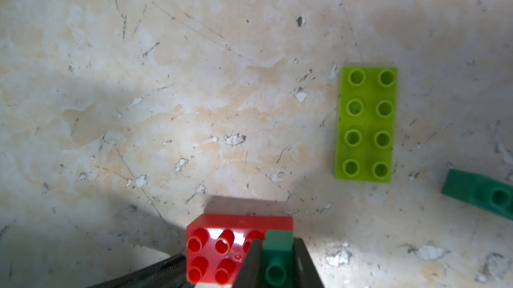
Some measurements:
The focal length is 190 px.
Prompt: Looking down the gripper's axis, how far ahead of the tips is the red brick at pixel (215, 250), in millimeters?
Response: About 7 millimeters.

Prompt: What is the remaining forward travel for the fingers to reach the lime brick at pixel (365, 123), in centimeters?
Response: Around 3.8 centimeters to go.

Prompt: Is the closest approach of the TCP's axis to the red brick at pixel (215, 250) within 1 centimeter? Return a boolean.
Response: false

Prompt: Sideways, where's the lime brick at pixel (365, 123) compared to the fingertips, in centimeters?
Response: Approximately 5.2 centimeters to the right.

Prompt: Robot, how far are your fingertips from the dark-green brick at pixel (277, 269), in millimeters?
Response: It's 16 millimeters.

